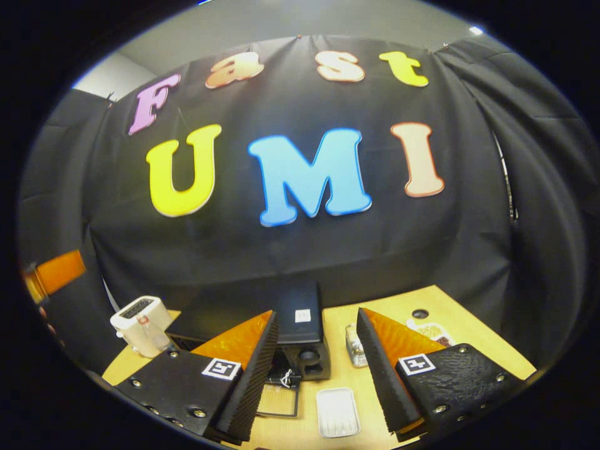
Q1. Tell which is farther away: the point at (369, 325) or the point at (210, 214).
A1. The point at (210, 214).

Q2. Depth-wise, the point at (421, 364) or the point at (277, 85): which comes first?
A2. The point at (421, 364).

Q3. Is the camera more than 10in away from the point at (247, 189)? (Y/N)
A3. Y.

